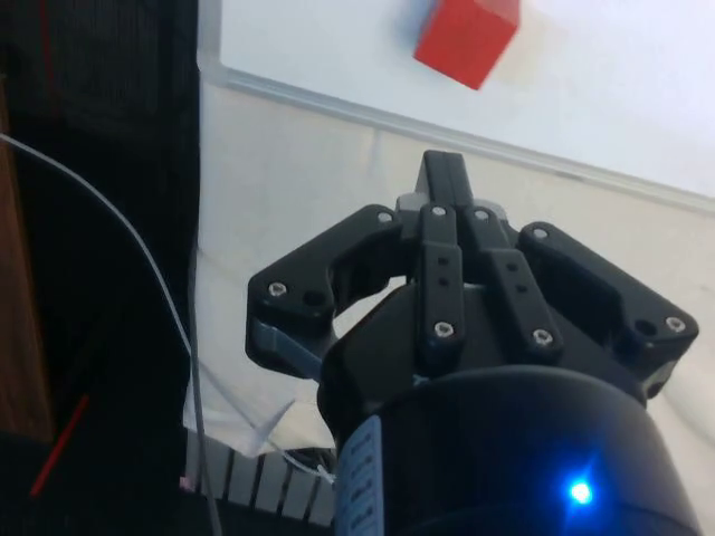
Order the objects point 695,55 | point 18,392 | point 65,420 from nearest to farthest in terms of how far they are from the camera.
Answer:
point 695,55 < point 18,392 < point 65,420

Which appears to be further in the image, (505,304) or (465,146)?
(465,146)

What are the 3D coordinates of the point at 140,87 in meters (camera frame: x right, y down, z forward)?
(-0.475, -0.417, 1.483)

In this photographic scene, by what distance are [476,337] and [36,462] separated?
3.320 ft

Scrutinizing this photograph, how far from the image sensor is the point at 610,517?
0.099 metres

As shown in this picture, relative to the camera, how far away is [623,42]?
0.458m

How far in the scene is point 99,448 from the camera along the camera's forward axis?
3.364 feet

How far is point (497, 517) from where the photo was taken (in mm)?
98

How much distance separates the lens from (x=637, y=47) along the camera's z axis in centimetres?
45.9

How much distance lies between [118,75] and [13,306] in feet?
2.533

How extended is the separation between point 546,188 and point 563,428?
0.464m

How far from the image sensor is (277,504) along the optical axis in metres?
0.976

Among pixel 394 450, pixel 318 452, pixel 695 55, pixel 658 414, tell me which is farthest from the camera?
pixel 318 452

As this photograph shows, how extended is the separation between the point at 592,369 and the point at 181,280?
1374 millimetres

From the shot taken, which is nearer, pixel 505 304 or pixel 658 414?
pixel 505 304

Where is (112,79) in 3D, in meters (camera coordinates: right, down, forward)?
(-0.534, -0.434, 1.481)

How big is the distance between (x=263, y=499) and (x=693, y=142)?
737 millimetres

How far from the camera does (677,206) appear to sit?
1.762 feet

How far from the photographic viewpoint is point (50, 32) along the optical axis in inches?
56.31

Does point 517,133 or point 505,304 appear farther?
point 517,133

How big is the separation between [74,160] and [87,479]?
3.013 ft

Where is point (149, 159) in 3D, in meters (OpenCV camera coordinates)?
(-0.496, -0.285, 1.609)

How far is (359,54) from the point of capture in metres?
0.496
